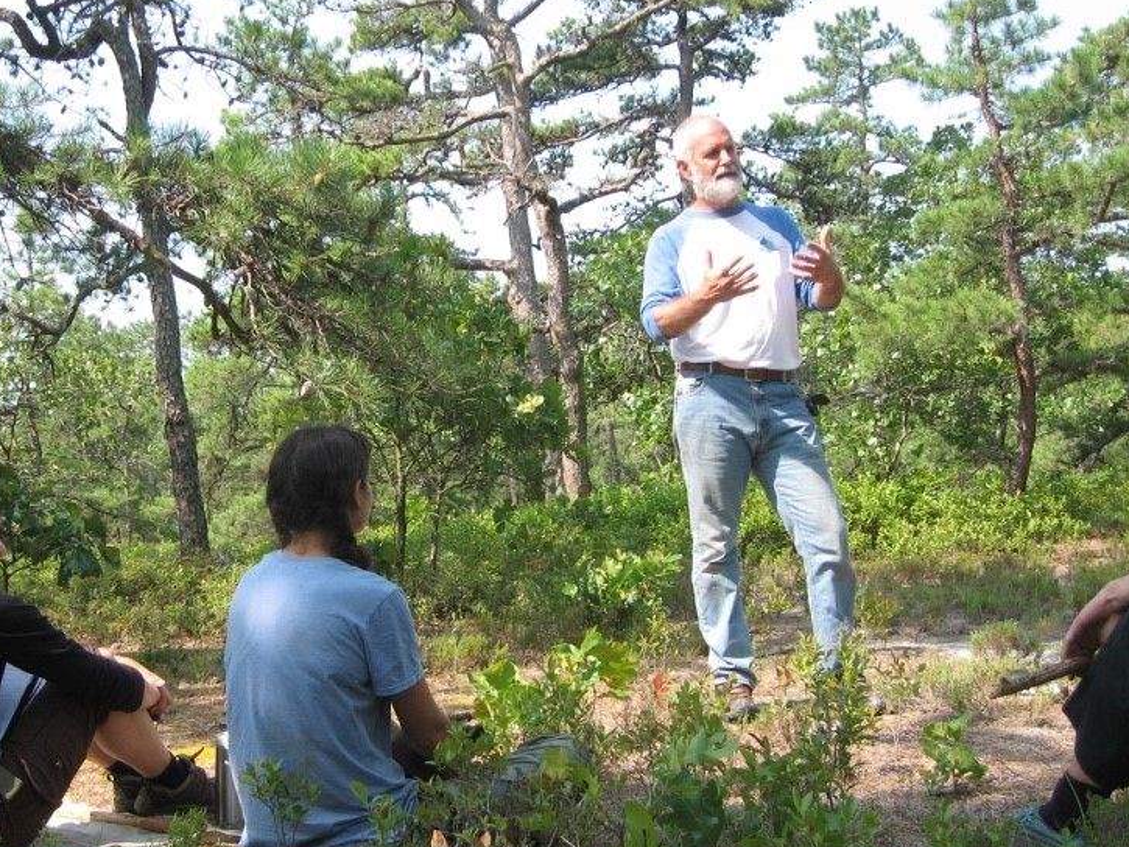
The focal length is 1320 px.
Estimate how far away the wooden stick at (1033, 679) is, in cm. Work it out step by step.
Edge pixels: (992, 691), (1088, 662)
Actual size ≈ 21.0 cm
Apparent size = sqrt((1088 - 992)^2 + (691 - 662)^2) = 100 px
Depth = focal length * actual size / apparent size = 1320 * 21.0 / 100 = 277.2 cm
